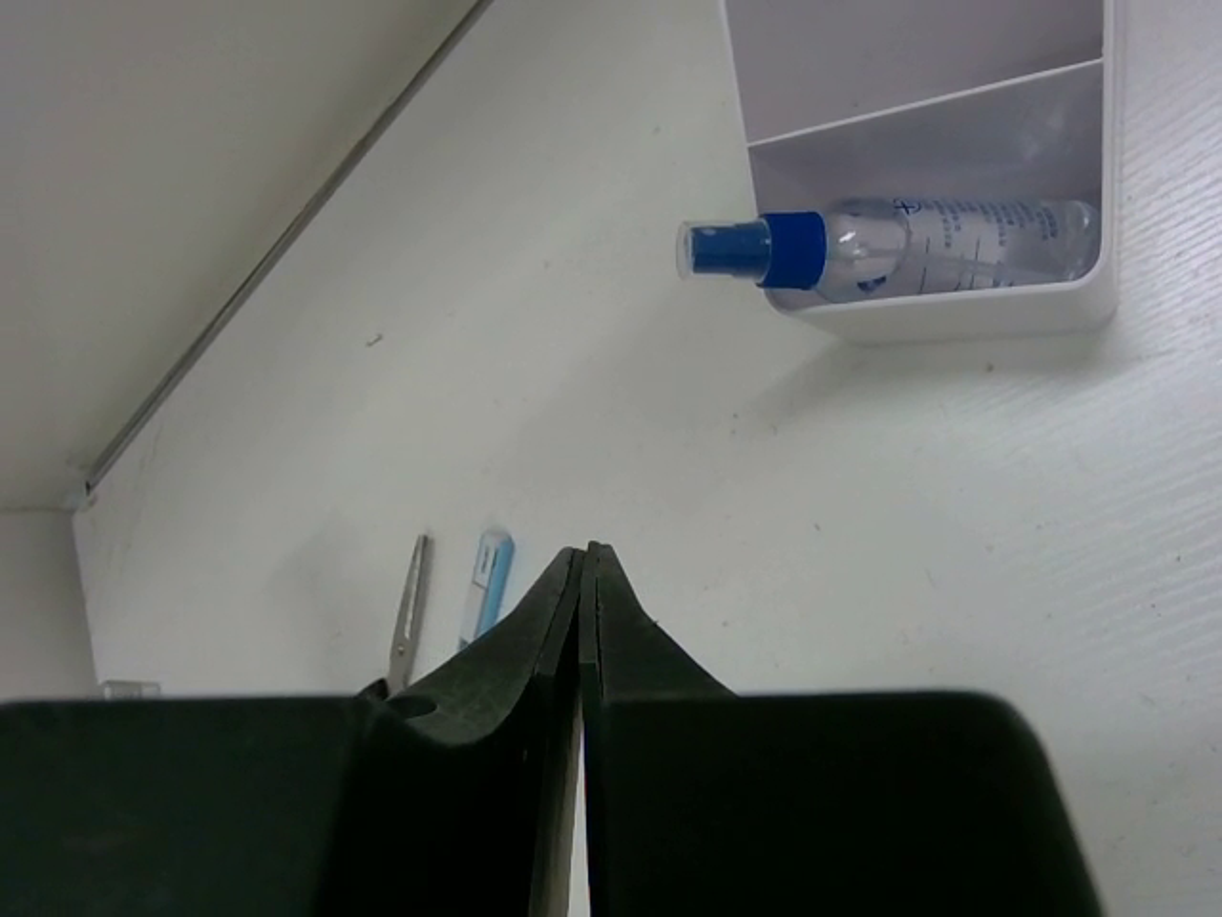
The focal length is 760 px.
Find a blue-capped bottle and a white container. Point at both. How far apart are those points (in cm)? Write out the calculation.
Blue-capped bottle: at (854, 249), depth: about 22.1 cm
White container: at (978, 100), depth: about 19.1 cm
Difference across the image: about 3.8 cm
Depth difference = 22.1 - 19.1 = 3.0 cm
Total distance = sqrt(difference across the image^2 + depth difference^2) = sqrt(3.8^2 + 3.0^2) = 4.8 cm
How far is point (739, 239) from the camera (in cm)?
21.7
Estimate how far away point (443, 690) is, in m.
0.08
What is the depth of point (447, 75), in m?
0.45
